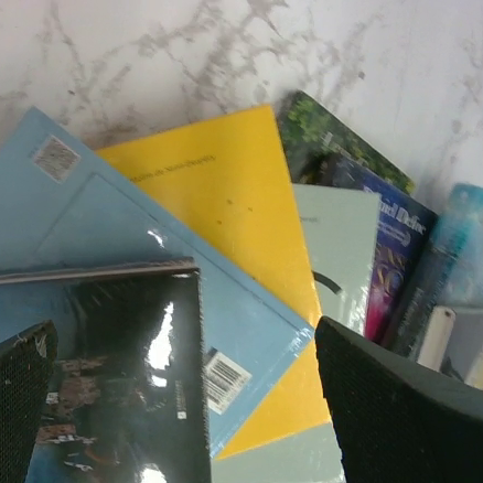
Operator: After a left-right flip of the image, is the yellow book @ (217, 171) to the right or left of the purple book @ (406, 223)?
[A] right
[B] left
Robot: A
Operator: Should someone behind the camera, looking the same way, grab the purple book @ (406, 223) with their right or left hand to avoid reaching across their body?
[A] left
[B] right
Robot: B
